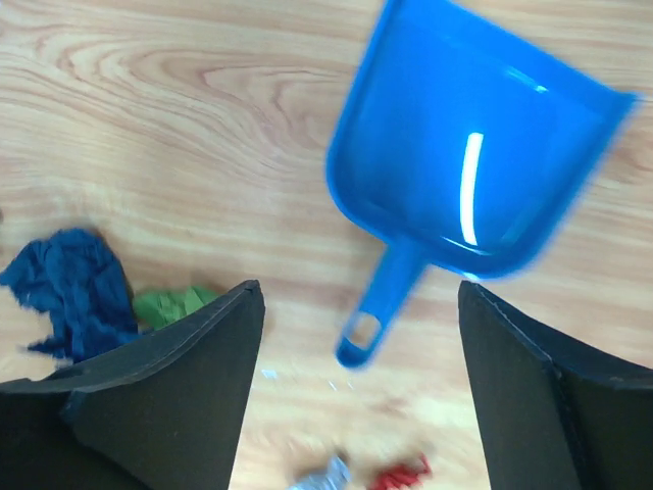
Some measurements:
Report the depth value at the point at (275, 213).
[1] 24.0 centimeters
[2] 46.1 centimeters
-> [1] 24.0 centimeters
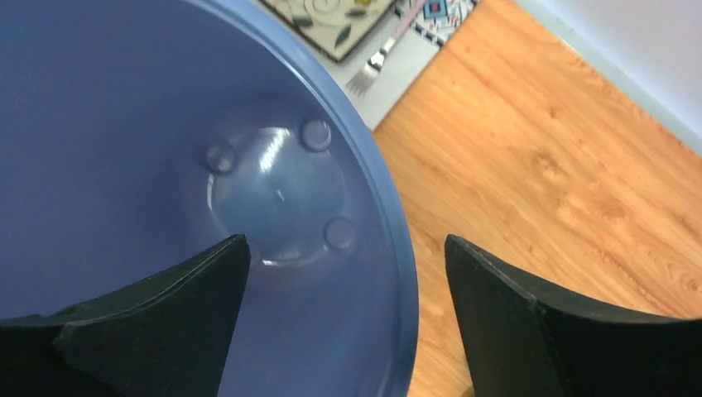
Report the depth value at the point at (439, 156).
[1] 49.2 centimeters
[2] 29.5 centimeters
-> [1] 49.2 centimeters
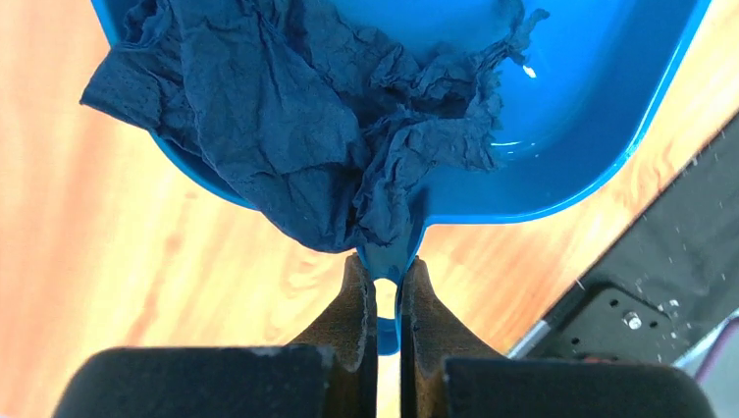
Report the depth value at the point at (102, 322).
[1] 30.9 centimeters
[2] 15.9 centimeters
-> [1] 30.9 centimeters
